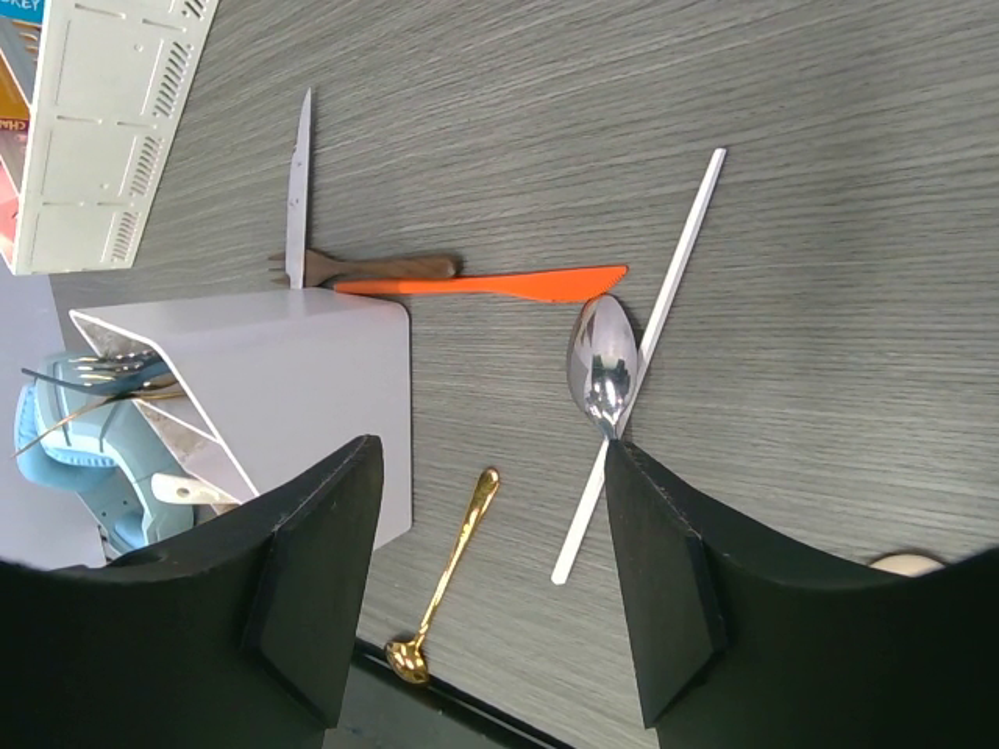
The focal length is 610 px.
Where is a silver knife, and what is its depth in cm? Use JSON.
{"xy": [300, 159], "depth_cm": 36.0}
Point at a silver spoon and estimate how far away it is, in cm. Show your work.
Location: (601, 359)
Edges: (602, 295), (602, 434)
Size in pixels = 434 - 295 = 139 px
Actual size ≈ 5.9 cm
Depth = focal length · actual size / size in pixels = 610 · 5.9 / 139 = 25.9 cm
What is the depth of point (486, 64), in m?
0.271
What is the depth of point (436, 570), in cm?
36.9
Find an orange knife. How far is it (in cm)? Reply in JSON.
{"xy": [578, 284], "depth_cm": 26.5}
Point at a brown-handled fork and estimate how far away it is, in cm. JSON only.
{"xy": [323, 269], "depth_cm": 36.6}
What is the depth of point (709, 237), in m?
0.227
